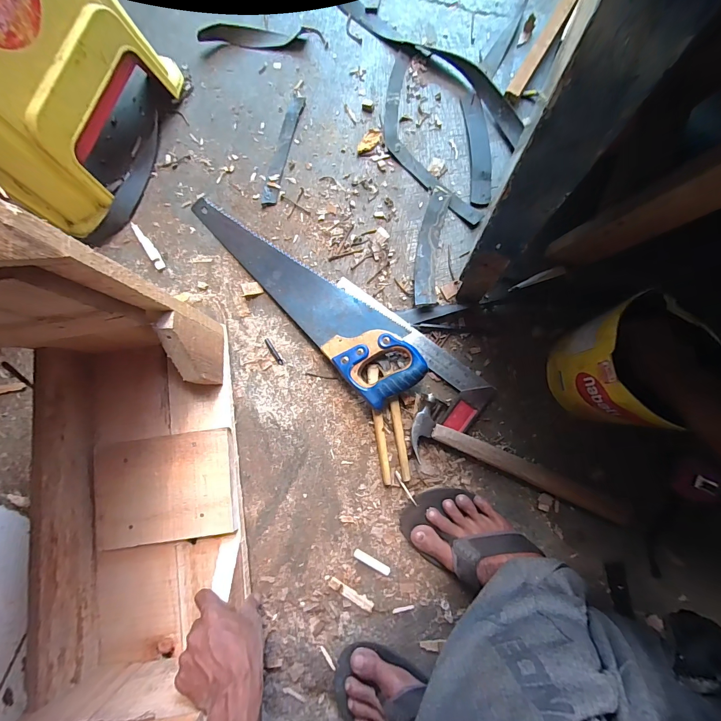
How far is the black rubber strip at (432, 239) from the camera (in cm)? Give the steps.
Endpoints: (438, 185), (422, 306)
Real size ≈ 20.3 cm
Size in pixels = √((438 - 422)² + (306 - 185)²) = 122 px
Focal length ≈ 350 px
Depth = focal length · real size / size in pixels = 350 · 20.3 / 122 = 58.2 cm
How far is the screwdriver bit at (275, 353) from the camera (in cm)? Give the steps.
Endpoints: (265, 339), (282, 365)
Real size ≈ 5.3 cm
Size in pixels = √((282 - 265)² + (365 - 339)²) = 31 px
Depth = focal length · real size / size in pixels = 350 · 5.3 / 31 = 59.8 cm
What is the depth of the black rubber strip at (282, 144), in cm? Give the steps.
Endpoints: (298, 95), (266, 206)
Real size ≈ 20.9 cm
Size in pixels = √((298 - 266)² + (206 - 95)²) = 116 px
Depth = focal length · real size / size in pixels = 350 · 20.9 / 116 = 63.1 cm
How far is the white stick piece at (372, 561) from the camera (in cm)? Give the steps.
Endpoints: (353, 551), (390, 573)
Real size ≈ 6.4 cm
Size in pixels = √((390 - 353)² + (573 - 551)²) = 43 px
Depth = focal length · real size / size in pixels = 350 · 6.4 / 43 = 52.1 cm
